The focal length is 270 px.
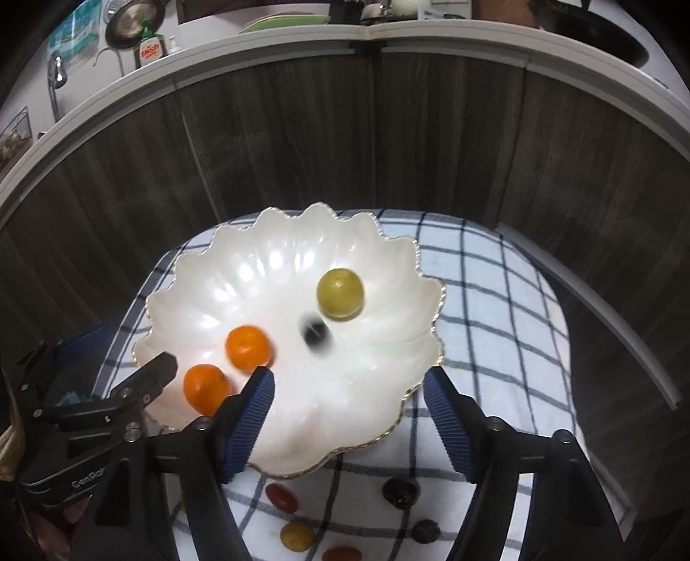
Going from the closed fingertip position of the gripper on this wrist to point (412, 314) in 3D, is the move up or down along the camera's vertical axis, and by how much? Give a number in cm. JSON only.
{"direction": "up", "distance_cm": 2.1}

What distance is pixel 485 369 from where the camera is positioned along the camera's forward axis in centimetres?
22.2

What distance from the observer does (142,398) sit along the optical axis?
95 millimetres

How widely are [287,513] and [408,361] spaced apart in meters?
0.16

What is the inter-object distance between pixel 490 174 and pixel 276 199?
0.46 metres

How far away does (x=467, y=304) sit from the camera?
272mm

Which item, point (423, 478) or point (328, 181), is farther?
point (328, 181)

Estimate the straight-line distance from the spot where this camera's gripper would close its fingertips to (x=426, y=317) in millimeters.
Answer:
102

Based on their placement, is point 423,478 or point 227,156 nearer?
point 423,478

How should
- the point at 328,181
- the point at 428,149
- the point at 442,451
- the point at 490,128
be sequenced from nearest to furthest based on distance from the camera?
the point at 442,451
the point at 490,128
the point at 428,149
the point at 328,181

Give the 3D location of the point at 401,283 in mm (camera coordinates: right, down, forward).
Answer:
(49, -13, 250)

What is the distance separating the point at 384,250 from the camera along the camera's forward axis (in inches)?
10.49

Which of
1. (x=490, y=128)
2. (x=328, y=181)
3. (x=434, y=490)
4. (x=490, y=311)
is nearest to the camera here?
(x=434, y=490)

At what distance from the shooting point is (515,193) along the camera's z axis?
38.2 centimetres

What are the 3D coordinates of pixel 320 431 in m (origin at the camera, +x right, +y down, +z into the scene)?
(-0.023, 0.105, 0.189)

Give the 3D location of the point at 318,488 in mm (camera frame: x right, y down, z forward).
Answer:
(-25, 151, 170)

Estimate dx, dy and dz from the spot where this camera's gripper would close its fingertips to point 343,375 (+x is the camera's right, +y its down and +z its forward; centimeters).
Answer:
(-0.6, 3.2, 10.0)

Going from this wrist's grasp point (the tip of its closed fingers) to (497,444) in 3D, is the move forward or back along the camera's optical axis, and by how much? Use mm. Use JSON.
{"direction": "back", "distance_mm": 66}

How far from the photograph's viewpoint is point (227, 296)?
288 mm

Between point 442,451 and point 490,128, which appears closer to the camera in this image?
point 442,451

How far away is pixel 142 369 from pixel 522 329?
0.33 meters

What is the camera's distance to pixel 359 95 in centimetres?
50.2

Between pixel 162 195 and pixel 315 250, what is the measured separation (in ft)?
1.22

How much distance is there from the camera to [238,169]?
18.62 inches

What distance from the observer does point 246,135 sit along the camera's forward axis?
434 millimetres

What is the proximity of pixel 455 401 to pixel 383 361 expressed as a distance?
141 millimetres

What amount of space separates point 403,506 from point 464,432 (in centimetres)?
12.6
